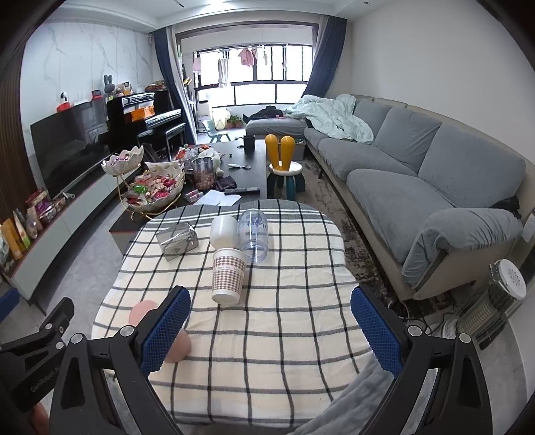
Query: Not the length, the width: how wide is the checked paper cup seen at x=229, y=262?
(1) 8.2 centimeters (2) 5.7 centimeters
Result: 2
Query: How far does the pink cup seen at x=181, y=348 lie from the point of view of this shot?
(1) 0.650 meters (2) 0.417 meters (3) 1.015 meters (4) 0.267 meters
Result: 4
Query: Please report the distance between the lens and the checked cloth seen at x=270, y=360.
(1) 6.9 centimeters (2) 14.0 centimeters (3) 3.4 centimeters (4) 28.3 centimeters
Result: 4
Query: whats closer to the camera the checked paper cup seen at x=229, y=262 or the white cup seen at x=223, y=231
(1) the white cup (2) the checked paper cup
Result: 2
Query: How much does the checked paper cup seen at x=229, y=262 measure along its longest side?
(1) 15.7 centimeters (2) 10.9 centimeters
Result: 2
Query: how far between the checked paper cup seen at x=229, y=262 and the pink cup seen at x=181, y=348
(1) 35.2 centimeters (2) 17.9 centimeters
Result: 2
